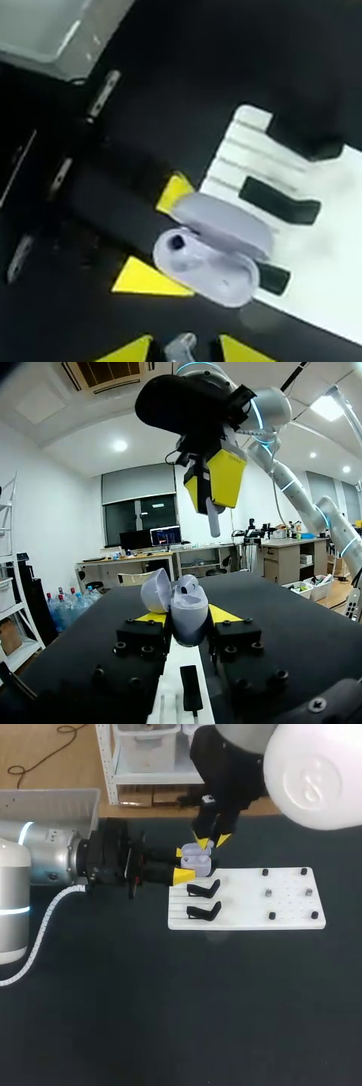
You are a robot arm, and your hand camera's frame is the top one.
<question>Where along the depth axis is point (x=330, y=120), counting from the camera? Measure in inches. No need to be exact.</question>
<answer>About 13 inches.</answer>
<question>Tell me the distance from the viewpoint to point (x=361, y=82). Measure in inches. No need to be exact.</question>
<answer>That's 14 inches.</answer>
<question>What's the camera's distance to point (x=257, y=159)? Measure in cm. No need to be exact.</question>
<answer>Point (x=257, y=159) sits about 34 centimeters away.</answer>
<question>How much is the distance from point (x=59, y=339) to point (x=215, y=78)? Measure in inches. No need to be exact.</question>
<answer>roughly 12 inches</answer>
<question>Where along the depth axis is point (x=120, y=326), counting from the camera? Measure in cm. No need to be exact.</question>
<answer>Roughly 33 centimeters from the viewpoint.</answer>
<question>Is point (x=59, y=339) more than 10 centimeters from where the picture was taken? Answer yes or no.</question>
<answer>Yes</answer>
